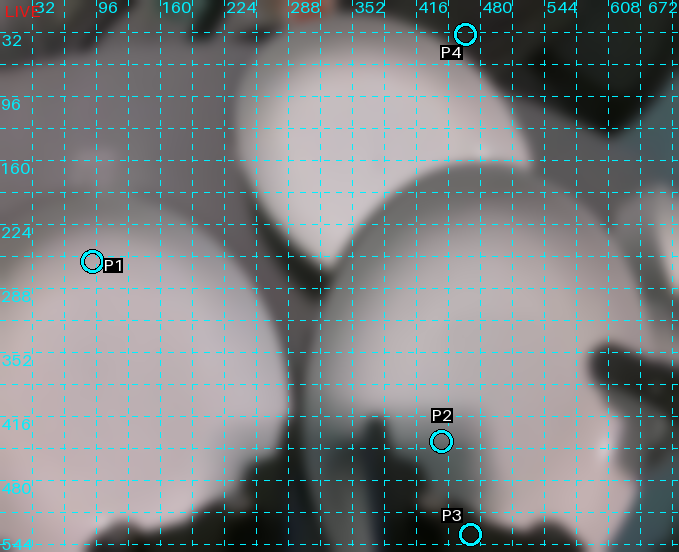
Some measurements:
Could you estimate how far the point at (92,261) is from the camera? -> ~14.5 cm
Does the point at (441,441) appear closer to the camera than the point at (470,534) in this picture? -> no
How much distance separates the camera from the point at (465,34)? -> ~39.1 cm
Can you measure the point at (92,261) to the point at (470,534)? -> ~17.0 cm
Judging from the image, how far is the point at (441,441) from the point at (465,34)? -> ~46.2 cm
